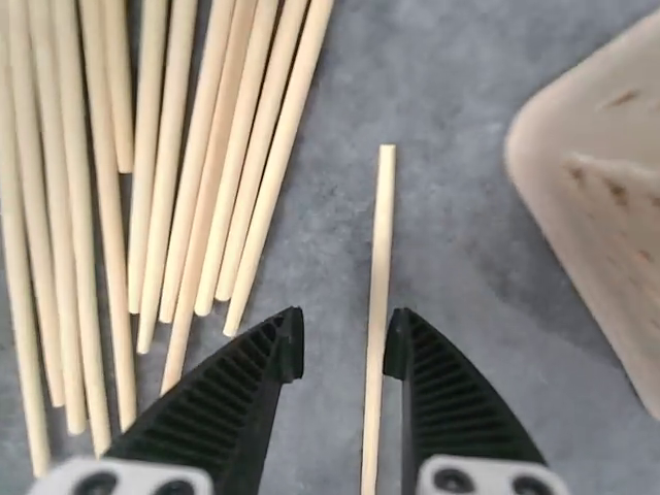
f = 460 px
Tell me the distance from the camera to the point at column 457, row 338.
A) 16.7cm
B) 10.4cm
A
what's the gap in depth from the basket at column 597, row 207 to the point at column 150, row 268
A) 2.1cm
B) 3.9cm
B
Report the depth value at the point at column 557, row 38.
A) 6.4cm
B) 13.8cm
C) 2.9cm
B
